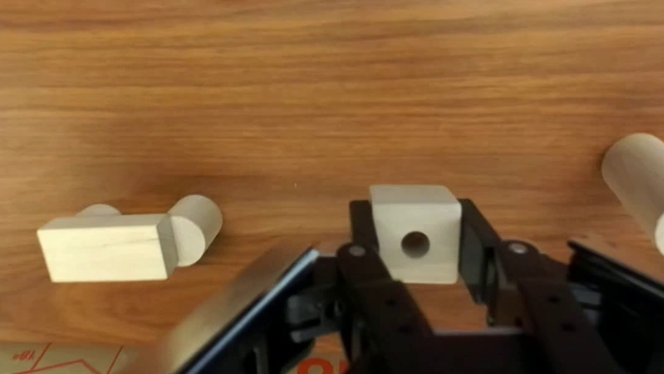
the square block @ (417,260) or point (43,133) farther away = point (43,133)
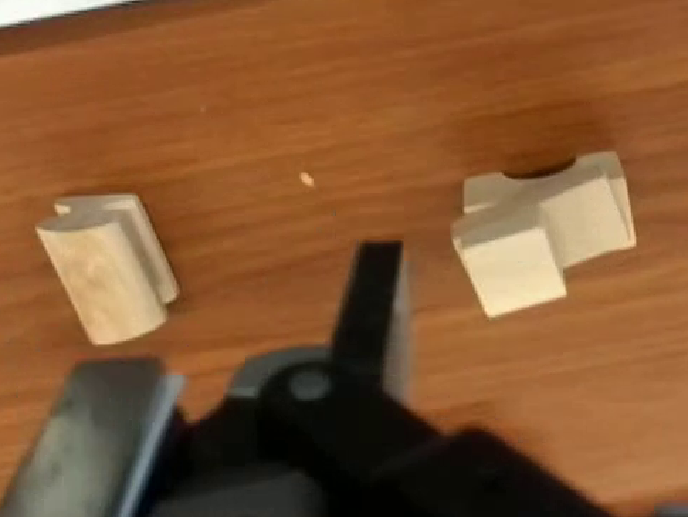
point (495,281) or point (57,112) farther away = point (57,112)
